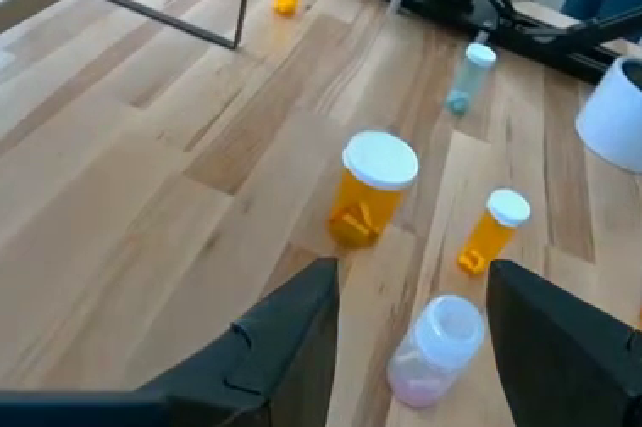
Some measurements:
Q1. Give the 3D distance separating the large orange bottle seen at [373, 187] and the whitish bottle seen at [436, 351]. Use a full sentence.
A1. Between the large orange bottle seen at [373, 187] and the whitish bottle seen at [436, 351], the distance is 10.4 centimeters.

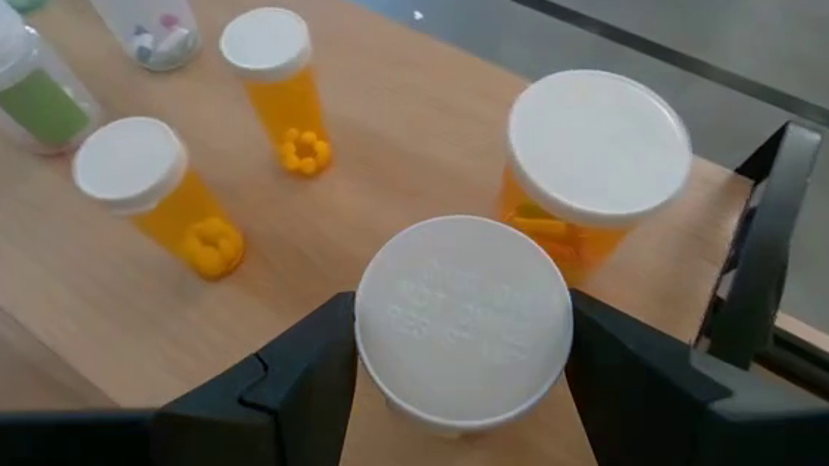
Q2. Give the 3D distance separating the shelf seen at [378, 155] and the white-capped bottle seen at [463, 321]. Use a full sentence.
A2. Between the shelf seen at [378, 155] and the white-capped bottle seen at [463, 321], the distance is 10.9 centimeters.

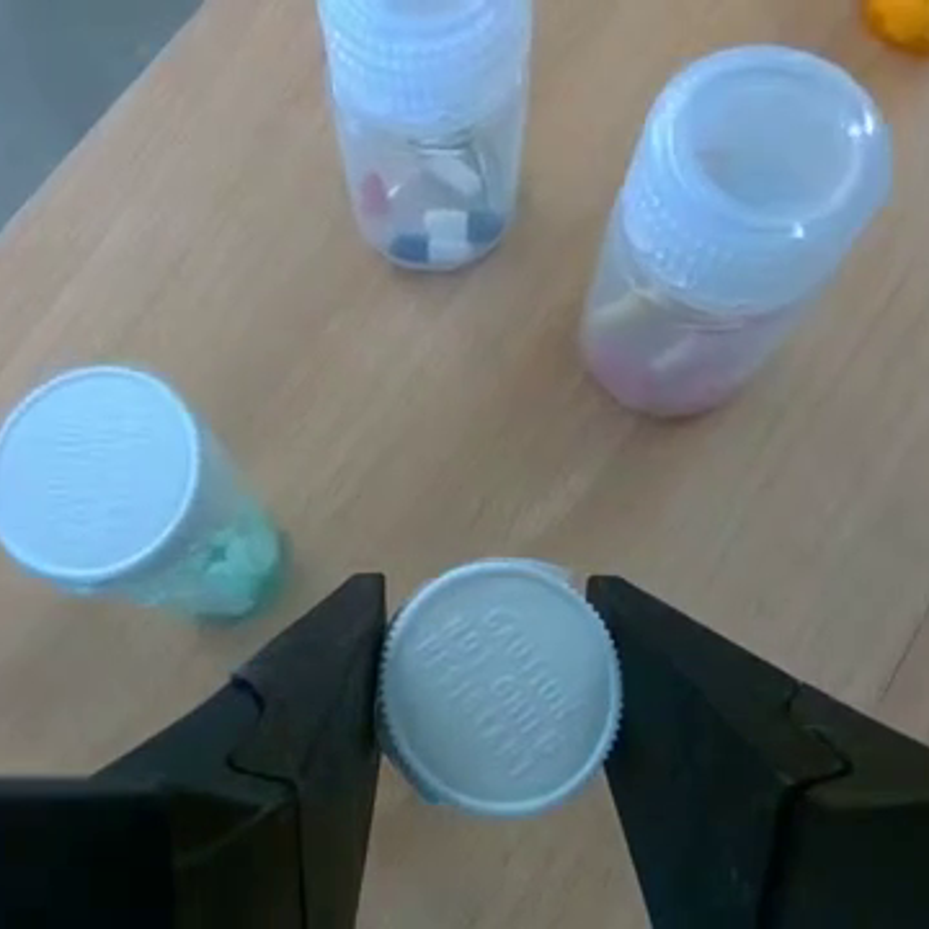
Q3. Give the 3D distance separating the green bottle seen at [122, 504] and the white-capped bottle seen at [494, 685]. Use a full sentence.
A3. Between the green bottle seen at [122, 504] and the white-capped bottle seen at [494, 685], the distance is 4.7 centimeters.

